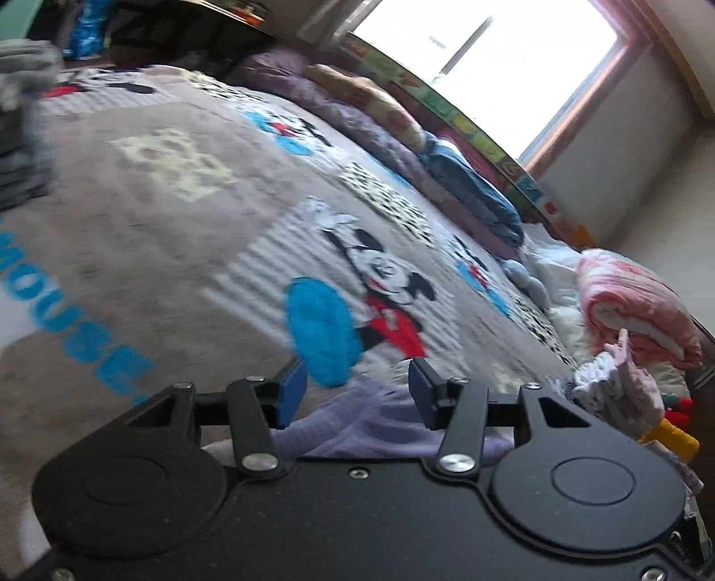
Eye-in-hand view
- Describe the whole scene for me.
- A black gripper with blue pads points at a wide bed covered with a grey-brown cartoon-print sheet, and a crumpled light purple cloth lies just beyond its jaws. Folded and rolled bedding is piled along the far side and to the right. A bright window is above the bed, and a dark table with things on it is at the top left.
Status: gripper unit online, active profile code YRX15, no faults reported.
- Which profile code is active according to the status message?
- YRX15
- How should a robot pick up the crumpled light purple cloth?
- Pinch a raised fold of the cloth and lift it slowly, without catching the sheet underneath.
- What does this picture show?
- It shows a gripper over a bed with a Mickey Mouse sheet, with bedding piled around the edges and a bright window behind.
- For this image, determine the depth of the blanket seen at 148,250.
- 21.2cm.
